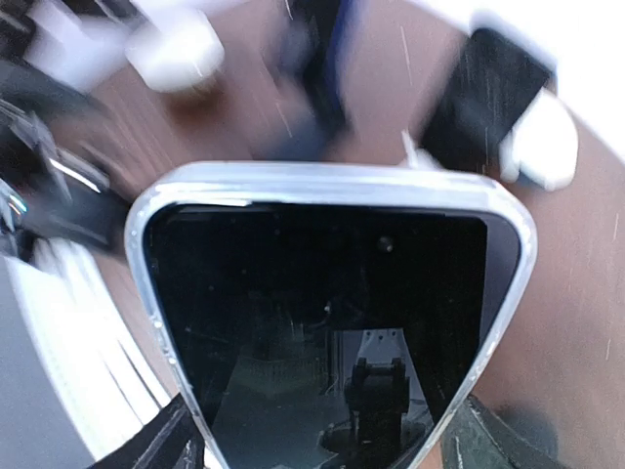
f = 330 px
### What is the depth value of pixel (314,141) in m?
The depth is 0.391 meters.

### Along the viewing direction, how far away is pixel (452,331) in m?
It's 0.062 meters away.

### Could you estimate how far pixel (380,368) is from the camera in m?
About 0.066 meters from the camera.

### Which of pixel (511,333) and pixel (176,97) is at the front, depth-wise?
Pixel (511,333) sits closer.

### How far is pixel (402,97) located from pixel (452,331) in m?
Around 0.429 meters.

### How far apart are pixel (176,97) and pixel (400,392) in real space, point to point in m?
Roughly 0.427 meters.

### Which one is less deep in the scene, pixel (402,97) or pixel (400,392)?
pixel (400,392)

